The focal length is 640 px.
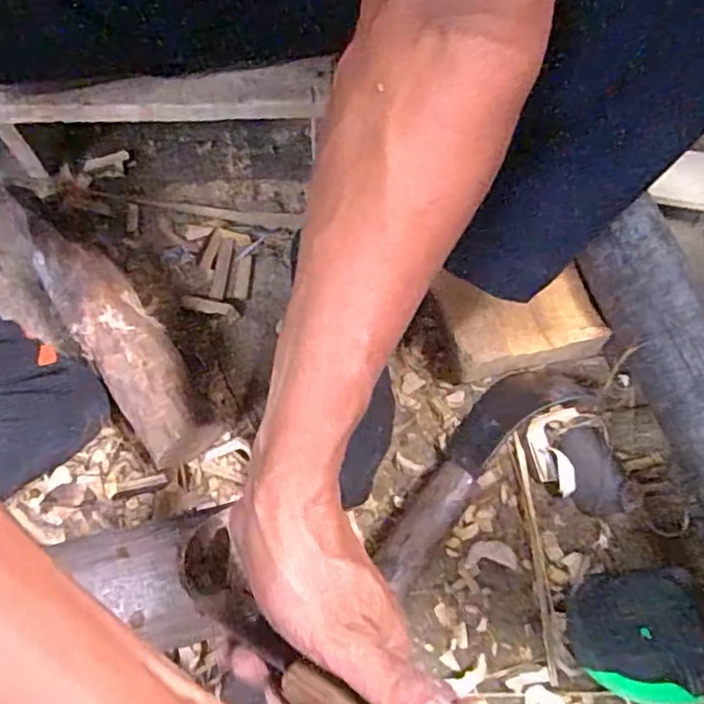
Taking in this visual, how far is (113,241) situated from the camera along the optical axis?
22.45 inches

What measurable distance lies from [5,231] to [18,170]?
0.07m

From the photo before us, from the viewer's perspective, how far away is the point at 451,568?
453 millimetres

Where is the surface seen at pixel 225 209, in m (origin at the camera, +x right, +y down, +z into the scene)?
(-0.116, -0.130, 0.587)

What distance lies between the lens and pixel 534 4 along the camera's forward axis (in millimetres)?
259

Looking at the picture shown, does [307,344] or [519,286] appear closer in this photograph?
[307,344]

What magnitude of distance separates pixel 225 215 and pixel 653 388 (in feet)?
1.26

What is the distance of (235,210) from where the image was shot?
586 millimetres

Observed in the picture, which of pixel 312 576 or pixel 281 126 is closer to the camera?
pixel 312 576

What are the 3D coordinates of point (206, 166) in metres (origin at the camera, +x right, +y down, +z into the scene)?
(-0.136, -0.174, 0.602)

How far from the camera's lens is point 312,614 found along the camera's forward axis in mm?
282

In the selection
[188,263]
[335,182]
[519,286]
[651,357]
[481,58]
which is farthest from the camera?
[188,263]

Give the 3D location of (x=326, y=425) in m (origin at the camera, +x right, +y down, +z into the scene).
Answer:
(-0.012, 0.033, 0.289)

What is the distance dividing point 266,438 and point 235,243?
0.30 m

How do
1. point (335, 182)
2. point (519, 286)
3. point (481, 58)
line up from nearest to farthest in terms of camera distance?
1. point (481, 58)
2. point (335, 182)
3. point (519, 286)

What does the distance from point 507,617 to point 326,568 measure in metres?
0.20

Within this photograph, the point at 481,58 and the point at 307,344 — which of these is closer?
the point at 481,58

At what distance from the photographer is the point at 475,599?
442mm

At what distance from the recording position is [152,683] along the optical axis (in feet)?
0.81

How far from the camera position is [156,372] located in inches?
18.44

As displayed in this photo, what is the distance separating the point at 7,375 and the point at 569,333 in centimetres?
39.7

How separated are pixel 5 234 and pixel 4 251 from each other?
0.052 ft

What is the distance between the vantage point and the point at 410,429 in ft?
1.63
